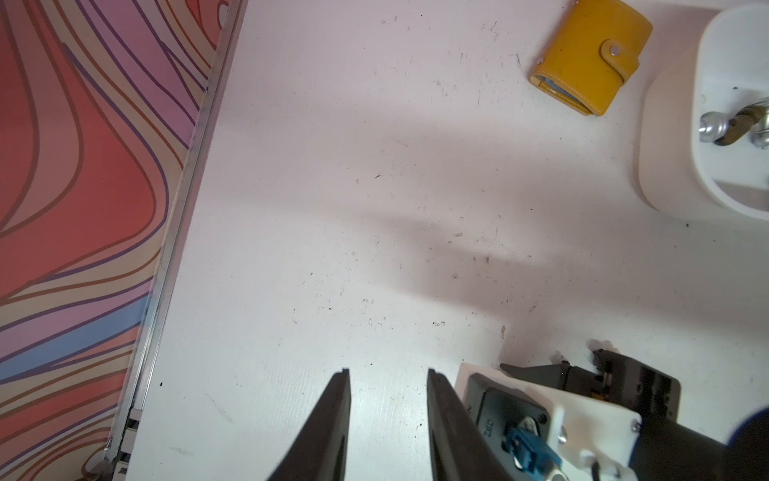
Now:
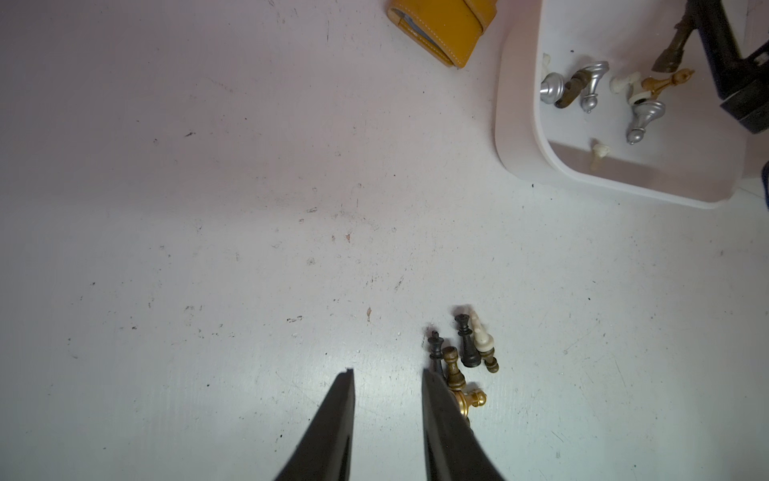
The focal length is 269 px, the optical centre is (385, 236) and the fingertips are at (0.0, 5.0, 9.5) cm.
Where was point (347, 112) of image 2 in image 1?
[491, 157]
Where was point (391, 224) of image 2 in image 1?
[526, 252]
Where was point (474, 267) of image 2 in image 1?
[615, 302]
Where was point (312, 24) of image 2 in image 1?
[467, 94]
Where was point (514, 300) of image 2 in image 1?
[667, 346]
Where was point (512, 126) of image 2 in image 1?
[663, 165]
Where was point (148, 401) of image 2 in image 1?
[332, 366]
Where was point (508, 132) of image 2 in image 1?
[656, 171]
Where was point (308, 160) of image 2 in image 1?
[458, 195]
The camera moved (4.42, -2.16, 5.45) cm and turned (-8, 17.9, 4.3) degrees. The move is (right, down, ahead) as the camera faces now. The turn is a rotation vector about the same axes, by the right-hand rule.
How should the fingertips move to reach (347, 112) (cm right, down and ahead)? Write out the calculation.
Match in image 1: (491, 157)
Lens distortion: small
Corrected for the turn = (491, 157) rotated by (8, -17.9, -4.3) degrees = (398, 116)
Parallax in x = 398 - 347 = 51 px
Pixels from centre = 398 - 385 = 13 px
Depth = (focal length · move right - pixels from centre · move ahead) / parallax = (269 · 4.42 - 13 · 5.45) / 51 = (1188.98 - 70.85) / 51 = 1118.13 / 51 = 21.9 cm
Right of the camera ≈ -3.2 cm
Down from the camera ≈ -9.5 cm
From the fingertips = (right, down, depth) - fingertips = (-3.2, -9.5, 21.9) - (0.0, 5.0, 9.5) = (-3.2, -14.5, 12.4) cm
Between the fingers? no
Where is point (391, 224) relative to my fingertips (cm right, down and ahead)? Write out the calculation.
Match in image 1: (526, 252)
Lens distortion: small
Corrected for the turn = (526, 252) rotated by (8, -17.9, -4.3) degrees = (431, 208)
Parallax in x = 431 - 391 = 40 px
Pixels from centre = 431 - 385 = 46 px
Depth = (focal length · move right - pixels from centre · move ahead) / parallax = (269 · 4.42 - 46 · 5.45) / 40 = (1188.98 - 250.7) / 40 = 938.28 / 40 = 23.5 cm
Right of the camera = (x - centre x) · depth / focal length = (391 - 385) · 23.5 / 269 = 0.5 cm
Down from the camera = (y - centre y) · depth / focal length = (224 - 236) · 23.5 / 269 = -1.0 cm
From the fingertips = (right, down, depth) - fingertips = (0.5, -1.0, 23.5) - (0.0, 5.0, 9.5) = (0.5, -6.0, 14.0) cm
Between the fingers? no
